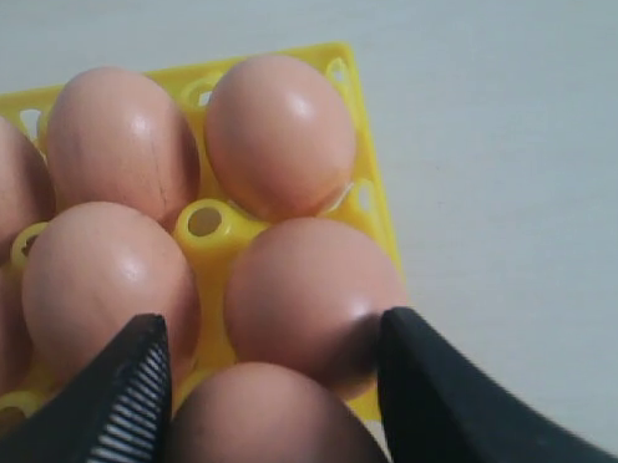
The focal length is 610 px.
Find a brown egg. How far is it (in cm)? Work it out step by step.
Pixel: (259, 439)
Edges: (168, 436), (370, 436)
Size in pixels = 370 - 168 = 202 px
Physical size ≈ 3.4 cm
Distance from the camera = focal length * physical size / size in pixels = 610 * 3.4 / 202 = 10.3 cm
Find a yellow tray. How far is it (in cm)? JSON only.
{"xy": [212, 232], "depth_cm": 16.8}
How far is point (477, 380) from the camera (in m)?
0.089
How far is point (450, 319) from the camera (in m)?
0.193
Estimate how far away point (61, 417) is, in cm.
8.1
